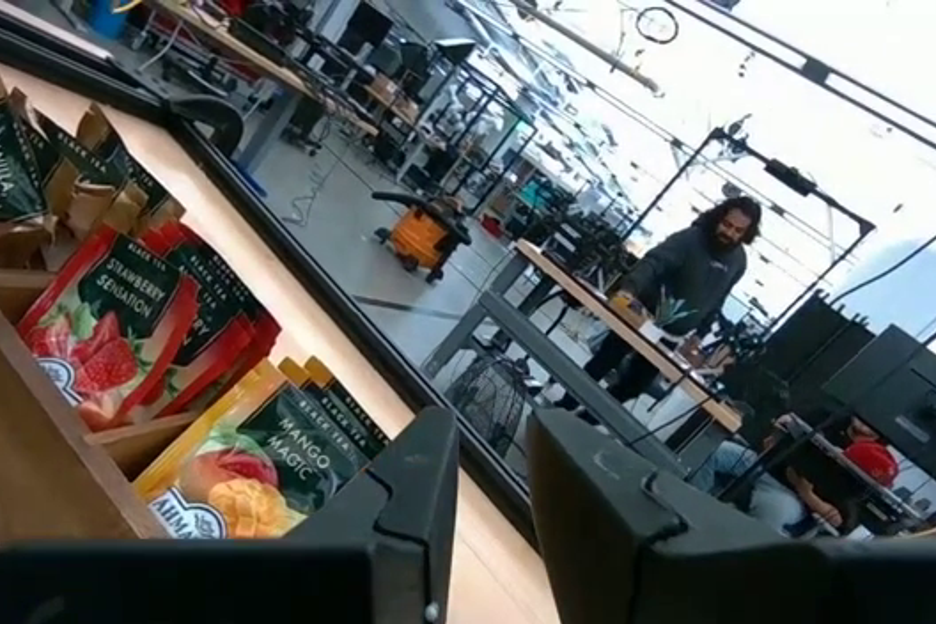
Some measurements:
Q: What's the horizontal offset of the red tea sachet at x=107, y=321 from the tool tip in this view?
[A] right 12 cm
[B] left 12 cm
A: B
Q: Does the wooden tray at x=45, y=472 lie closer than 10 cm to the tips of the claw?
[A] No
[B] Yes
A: A
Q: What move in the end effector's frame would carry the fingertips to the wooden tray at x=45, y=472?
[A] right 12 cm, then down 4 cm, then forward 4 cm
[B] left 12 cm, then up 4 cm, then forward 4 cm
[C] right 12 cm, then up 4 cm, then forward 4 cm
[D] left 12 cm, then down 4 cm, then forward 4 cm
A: D
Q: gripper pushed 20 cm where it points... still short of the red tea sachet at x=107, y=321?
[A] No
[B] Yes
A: A
